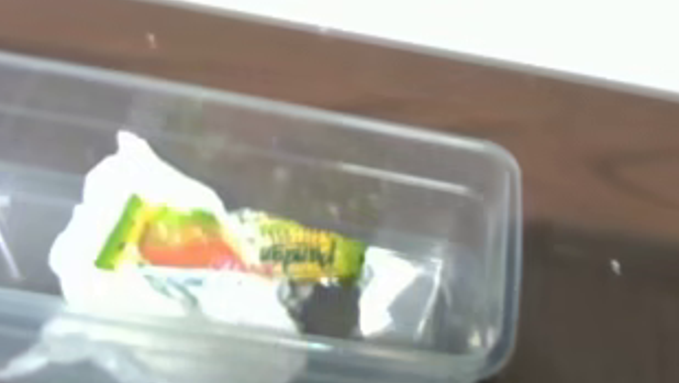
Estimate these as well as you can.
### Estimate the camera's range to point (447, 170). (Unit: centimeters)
37.6 centimeters, roughly.

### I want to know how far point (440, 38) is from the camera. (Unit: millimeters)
About 572 millimeters.

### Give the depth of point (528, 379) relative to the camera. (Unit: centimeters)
Around 39.3 centimeters.

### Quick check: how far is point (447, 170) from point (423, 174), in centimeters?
It's about 1.5 centimeters.

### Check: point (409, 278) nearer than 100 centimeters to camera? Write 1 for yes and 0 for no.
1

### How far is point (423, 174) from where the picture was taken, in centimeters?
Roughly 38.4 centimeters from the viewpoint.

